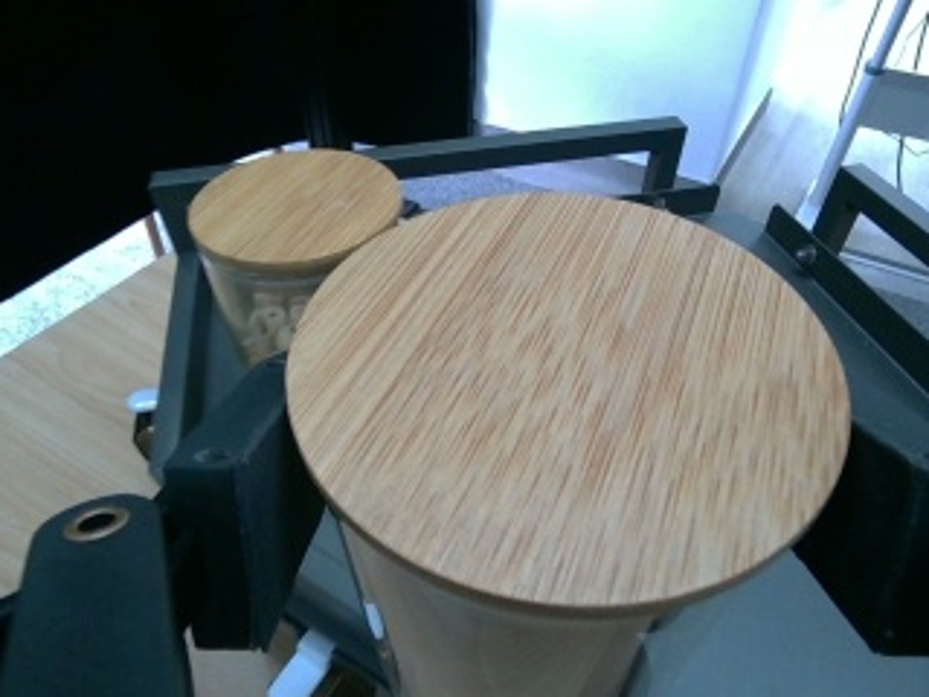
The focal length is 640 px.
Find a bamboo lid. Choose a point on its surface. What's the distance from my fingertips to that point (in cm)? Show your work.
Where the fingertips would meet: pixel (534, 387), depth ≈ 11.2 cm
Bamboo lid: pixel (294, 207), depth ≈ 18.8 cm
Forward = object depth - fingertip depth = 18.8 - 11.2 = 7.6 cm
Right of the fingertips ≈ -6.5 cm
Down from the fingertips ≈ -4.9 cm
Distance = √(forward² + right² + down²) = √(7.6² + (-6.5)² + (-4.9)²) = 11.1 cm
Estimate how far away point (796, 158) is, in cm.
204.3
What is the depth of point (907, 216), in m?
0.24
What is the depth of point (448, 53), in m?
1.35
